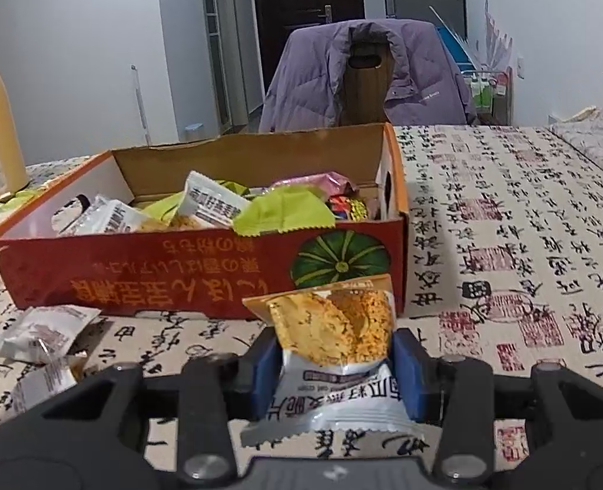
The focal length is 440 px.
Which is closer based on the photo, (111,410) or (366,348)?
(111,410)

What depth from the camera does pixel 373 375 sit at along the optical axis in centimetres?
12.5

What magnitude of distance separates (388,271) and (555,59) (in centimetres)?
147.1

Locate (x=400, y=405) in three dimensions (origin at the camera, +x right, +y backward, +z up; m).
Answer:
(0.027, -0.114, -0.045)

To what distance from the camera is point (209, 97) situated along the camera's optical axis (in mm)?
3429

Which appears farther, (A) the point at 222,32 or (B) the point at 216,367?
(A) the point at 222,32

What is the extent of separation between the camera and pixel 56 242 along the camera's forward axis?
276mm

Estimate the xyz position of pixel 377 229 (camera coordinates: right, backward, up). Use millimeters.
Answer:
(42, -241, 8)

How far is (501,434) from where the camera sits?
175 millimetres

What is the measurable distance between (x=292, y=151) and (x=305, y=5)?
15.037 ft

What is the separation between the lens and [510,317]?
0.255 metres

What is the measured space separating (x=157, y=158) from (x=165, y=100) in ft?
8.314

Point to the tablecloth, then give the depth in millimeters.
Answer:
[542,252], 314 millimeters

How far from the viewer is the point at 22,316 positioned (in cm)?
29.5

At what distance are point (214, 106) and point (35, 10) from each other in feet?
5.711

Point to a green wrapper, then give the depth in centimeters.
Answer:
[286,211], 25.2 centimeters

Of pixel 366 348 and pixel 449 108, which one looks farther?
pixel 449 108

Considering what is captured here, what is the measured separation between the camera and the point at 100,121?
2849 mm

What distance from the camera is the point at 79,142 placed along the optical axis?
294.7 cm
